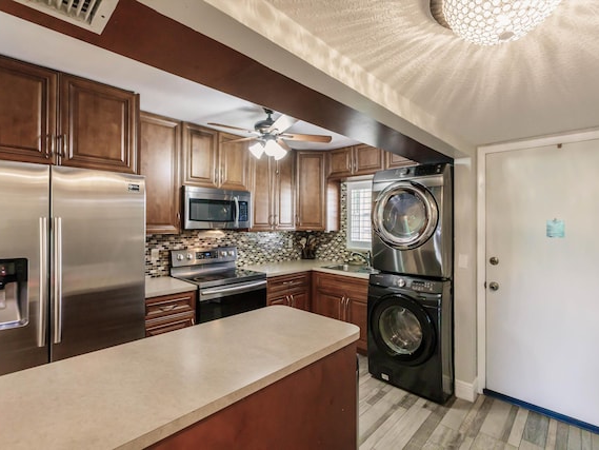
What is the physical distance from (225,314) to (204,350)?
67.6 inches

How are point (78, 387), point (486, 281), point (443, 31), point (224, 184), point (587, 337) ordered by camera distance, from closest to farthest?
point (78, 387) → point (443, 31) → point (587, 337) → point (486, 281) → point (224, 184)

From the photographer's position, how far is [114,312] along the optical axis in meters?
2.01

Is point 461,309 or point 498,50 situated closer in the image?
point 498,50

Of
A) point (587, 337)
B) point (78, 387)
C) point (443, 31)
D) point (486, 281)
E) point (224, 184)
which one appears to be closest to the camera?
point (78, 387)

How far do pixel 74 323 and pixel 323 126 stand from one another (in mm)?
1882

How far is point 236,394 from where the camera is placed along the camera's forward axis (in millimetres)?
832

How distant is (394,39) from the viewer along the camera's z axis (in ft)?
3.66

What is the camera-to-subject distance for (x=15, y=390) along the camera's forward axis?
2.69 feet

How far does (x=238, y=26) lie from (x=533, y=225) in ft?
8.29

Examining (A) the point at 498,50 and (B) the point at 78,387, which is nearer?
(B) the point at 78,387

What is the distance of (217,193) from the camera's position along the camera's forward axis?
9.66ft

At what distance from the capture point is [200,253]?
3.12 m

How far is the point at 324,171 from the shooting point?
12.2 feet

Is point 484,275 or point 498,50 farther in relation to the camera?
point 484,275

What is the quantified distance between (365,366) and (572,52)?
112 inches

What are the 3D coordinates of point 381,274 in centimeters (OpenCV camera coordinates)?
(75, 45, 272)

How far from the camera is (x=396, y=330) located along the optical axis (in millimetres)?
2707

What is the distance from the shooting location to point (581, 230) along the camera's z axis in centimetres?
210

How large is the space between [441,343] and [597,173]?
5.39 feet

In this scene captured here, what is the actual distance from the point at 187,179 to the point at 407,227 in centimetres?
203

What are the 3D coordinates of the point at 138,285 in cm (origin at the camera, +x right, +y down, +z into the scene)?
(-111, 41, 212)

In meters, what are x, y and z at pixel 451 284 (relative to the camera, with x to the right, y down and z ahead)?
(1.28, 0.50, 2.51)
